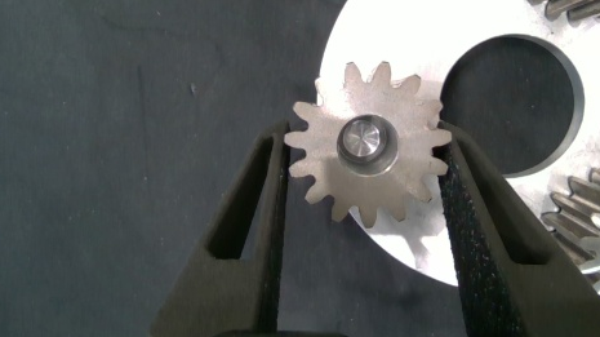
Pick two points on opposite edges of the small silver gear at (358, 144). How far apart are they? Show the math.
Real span ≈ 3.6 cm
Edge pixels: (305, 153), (447, 131)
Apparent span = √((447 − 305)² + (153 − 131)²) = 144 px
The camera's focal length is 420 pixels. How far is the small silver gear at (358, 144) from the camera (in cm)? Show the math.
Depth = focal length × real span / apparent span = 420 × 3.6 / 144 = 10.5 cm
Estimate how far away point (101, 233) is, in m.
0.171
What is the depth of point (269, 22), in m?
0.158
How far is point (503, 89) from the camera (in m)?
0.158
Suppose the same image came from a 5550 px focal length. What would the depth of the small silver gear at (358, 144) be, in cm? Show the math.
Depth = focal length × real span / apparent span = 5550 × 3.6 / 144 = 138.8 cm
